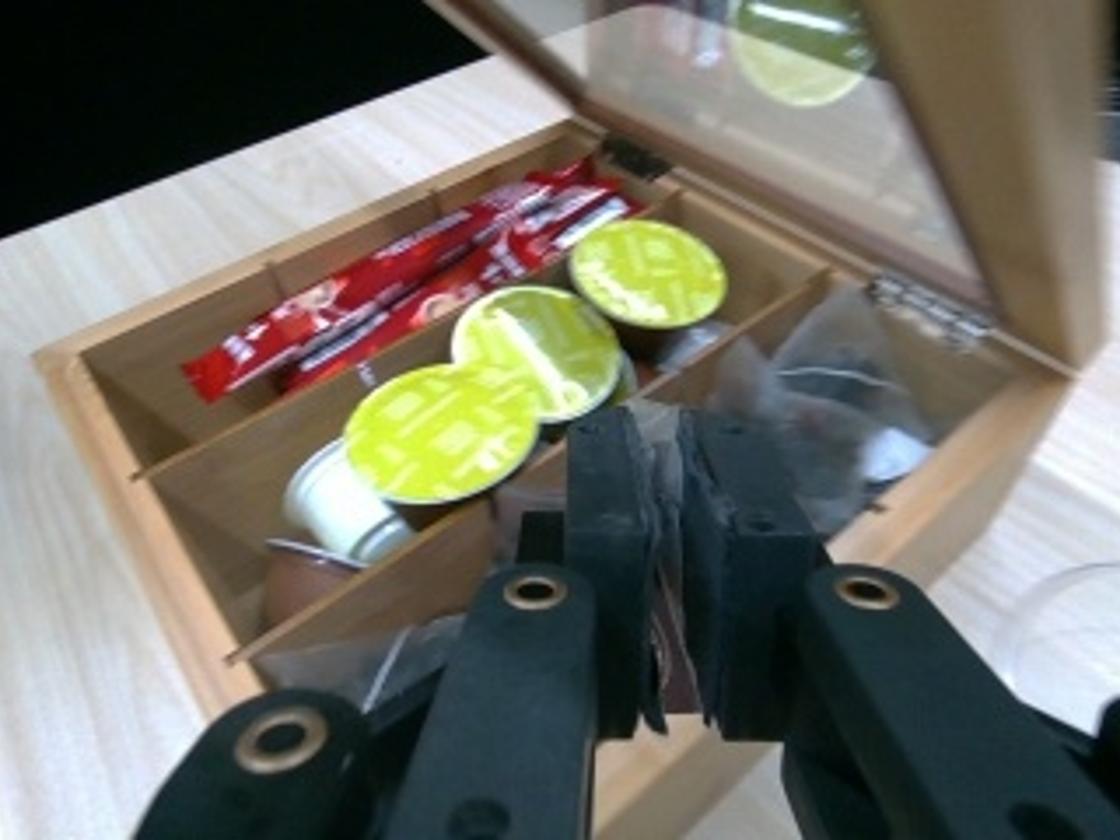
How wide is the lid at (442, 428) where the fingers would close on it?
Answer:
Around 0.049 meters
